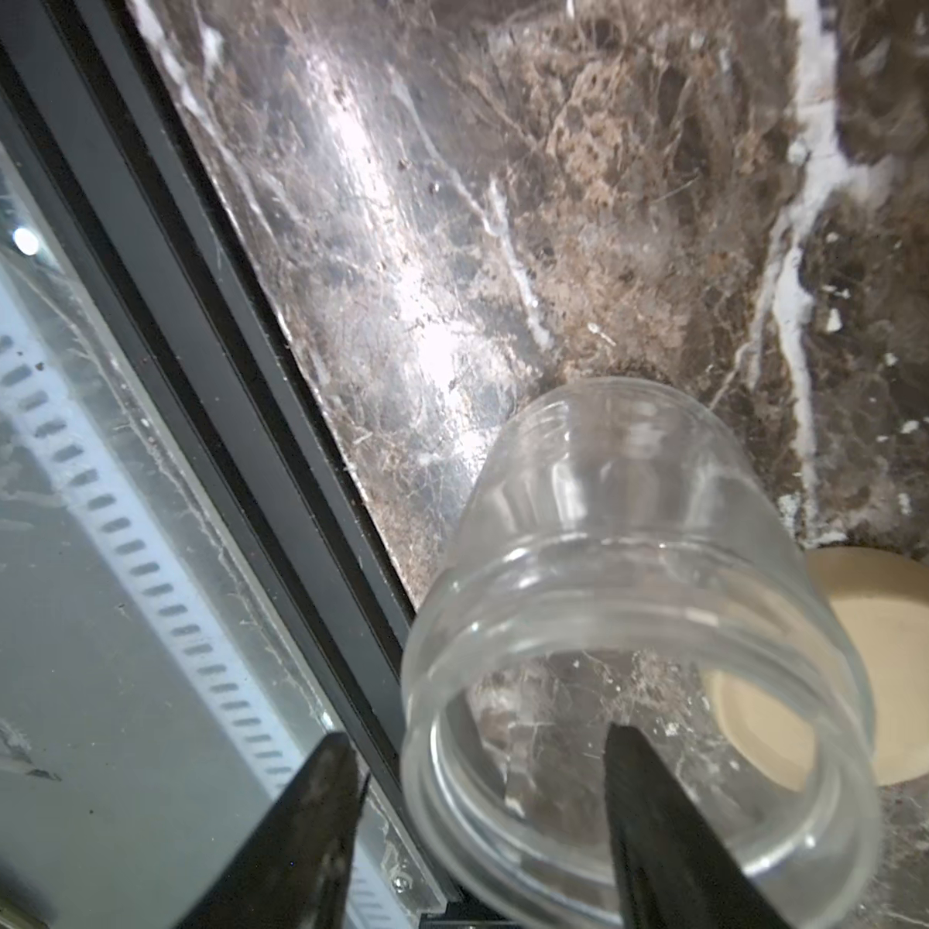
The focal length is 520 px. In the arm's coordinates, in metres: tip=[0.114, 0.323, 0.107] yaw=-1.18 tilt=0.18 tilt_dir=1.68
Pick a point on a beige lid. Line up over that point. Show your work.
Beige lid: at (913, 630)
Where the gripper would land: (532, 498)
Gap right in the picture ≈ 0.115 m
Gap up in the picture ≈ -0.019 m
Picture right, in the arm's axes = (cos(yaw), sin(yaw)) = (cos(-1.18), sin(-1.18)) = (0.381, -0.925)
Picture up, in the arm's axes = (-sin(yaw), cos(yaw)) = (0.925, 0.381)
Move = gap right × picture right + gap up × picture up = 0.115 × (0.381, -0.925) + (-0.019) × (0.925, 0.381) = (0.026, -0.114) m
New position = tip + move = (0.114, 0.323) + (0.026, -0.114) = (0.140, 0.209) m
Length of the move = √(0.026² + (-0.114)²) = 0.117 m
Lined up before moving (within 0.02 m)? 0.117 ≥ 0.02, so no
